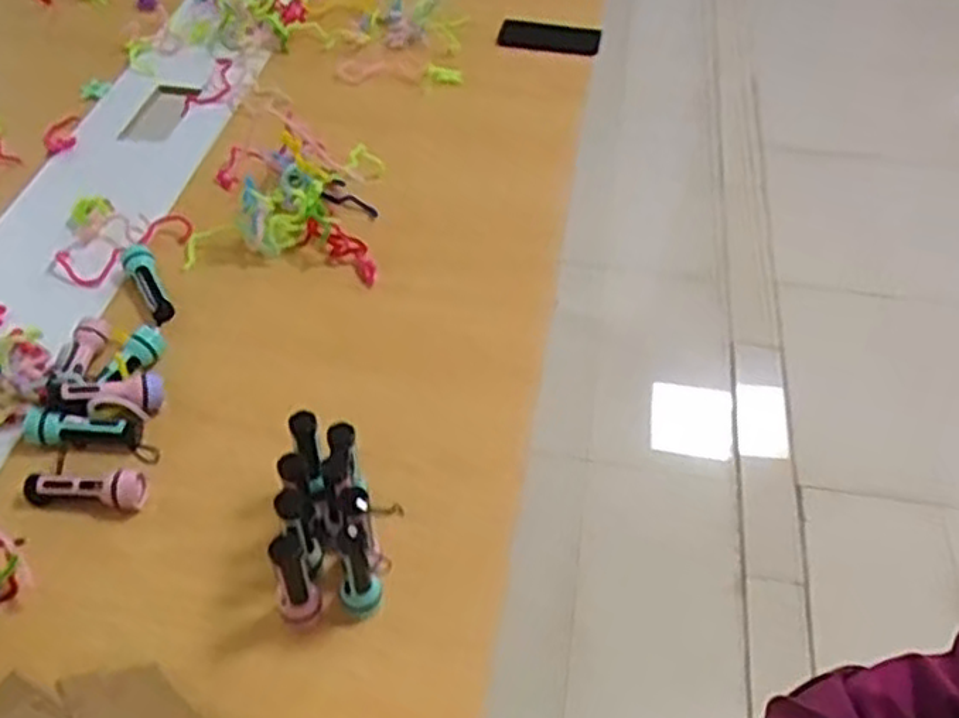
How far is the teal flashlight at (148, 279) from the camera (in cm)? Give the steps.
Edge pixels: (130, 245), (166, 323)
True span ≈ 9.6 cm
Span in the image = sqrt((166 - 130)^2 + (323 - 245)^2) = 86 px
Focal length ≈ 890 px
Depth = focal length * true span / span in the image = 890 * 9.6 / 86 = 99.3 cm
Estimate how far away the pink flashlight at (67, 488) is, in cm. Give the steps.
Edge pixels: (22, 490), (147, 490)
True span ≈ 11.3 cm
Span in the image = 147 - 22 = 125 px
Depth = focal length * true span / span in the image = 890 * 11.3 / 125 = 80.5 cm
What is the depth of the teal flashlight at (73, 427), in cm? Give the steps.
Edge pixels: (21, 424), (141, 440)
True span ≈ 11.8 cm
Span in the image = sqrt((141 - 21)^2 + (440 - 424)^2) = 121 px
Depth = focal length * true span / span in the image = 890 * 11.8 / 121 = 86.8 cm
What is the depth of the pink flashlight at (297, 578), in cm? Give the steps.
Edge pixels: (286, 532), (303, 623)
True span ≈ 7.4 cm
Span in the image = sqrt((303 - 286)^2 + (623 - 532)^2) = 93 px
Depth = focal length * true span / span in the image = 890 * 7.4 / 93 = 70.8 cm
